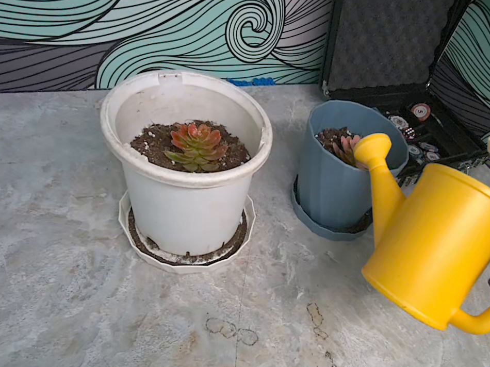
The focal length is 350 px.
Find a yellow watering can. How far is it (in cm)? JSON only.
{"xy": [440, 233], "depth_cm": 30.1}
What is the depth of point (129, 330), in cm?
36.0
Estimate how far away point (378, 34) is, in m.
0.665
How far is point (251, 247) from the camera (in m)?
0.459
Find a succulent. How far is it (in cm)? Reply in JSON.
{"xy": [199, 143], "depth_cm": 37.7}
